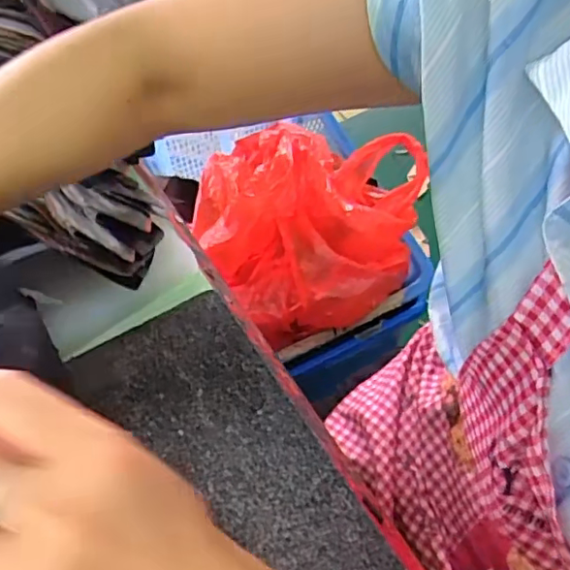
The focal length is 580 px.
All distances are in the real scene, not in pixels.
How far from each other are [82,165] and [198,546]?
21.6 centimetres

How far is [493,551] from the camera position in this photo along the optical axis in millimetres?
407

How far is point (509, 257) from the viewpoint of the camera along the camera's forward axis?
26.9 centimetres

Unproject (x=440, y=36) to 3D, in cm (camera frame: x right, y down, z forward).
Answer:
(6.3, -10.1, 23.8)

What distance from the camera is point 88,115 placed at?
0.30m

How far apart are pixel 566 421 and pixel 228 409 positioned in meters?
0.22

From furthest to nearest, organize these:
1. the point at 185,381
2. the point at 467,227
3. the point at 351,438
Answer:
the point at 351,438 → the point at 185,381 → the point at 467,227

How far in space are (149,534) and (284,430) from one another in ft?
0.70

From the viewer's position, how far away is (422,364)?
513 millimetres

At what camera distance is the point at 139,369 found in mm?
433

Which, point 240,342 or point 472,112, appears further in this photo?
point 240,342

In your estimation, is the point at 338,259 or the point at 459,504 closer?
the point at 459,504

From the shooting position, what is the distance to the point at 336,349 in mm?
770

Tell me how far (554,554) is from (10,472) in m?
0.29

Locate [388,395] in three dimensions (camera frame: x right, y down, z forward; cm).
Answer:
(8.8, 9.4, 50.0)

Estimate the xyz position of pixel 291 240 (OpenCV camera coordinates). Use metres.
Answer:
(0.007, -0.050, 0.662)

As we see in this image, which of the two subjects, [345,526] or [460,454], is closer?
[345,526]

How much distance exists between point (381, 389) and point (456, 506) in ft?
0.37

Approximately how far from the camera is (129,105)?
0.31 m

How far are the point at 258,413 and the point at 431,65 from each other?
0.26 metres

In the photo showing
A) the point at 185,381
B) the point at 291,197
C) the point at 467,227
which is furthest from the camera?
the point at 291,197

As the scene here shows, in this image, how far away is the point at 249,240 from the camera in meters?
0.66

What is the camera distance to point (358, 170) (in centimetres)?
72.3
